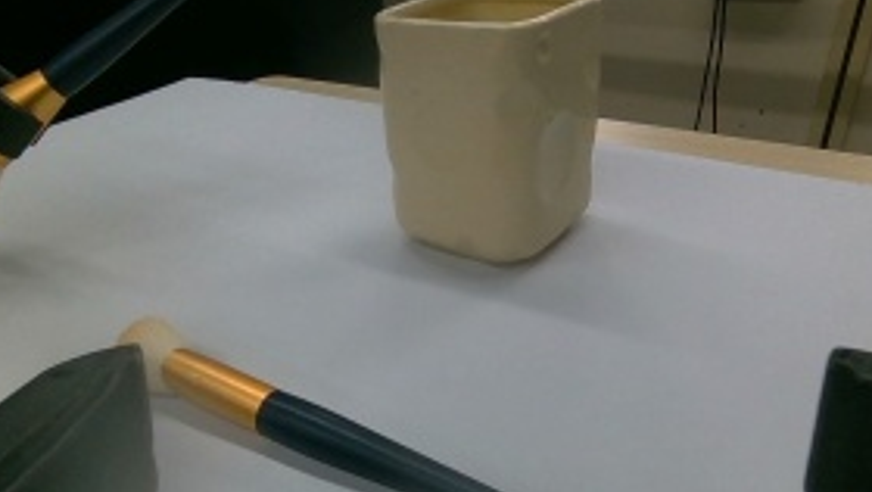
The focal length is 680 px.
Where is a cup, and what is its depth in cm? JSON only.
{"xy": [487, 45], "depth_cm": 25.8}
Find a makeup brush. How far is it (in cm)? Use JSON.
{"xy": [319, 434], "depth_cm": 21.9}
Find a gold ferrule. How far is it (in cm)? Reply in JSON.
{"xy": [216, 387], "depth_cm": 23.7}
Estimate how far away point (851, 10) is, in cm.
119.1
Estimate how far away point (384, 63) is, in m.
0.30
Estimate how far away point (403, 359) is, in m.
0.27
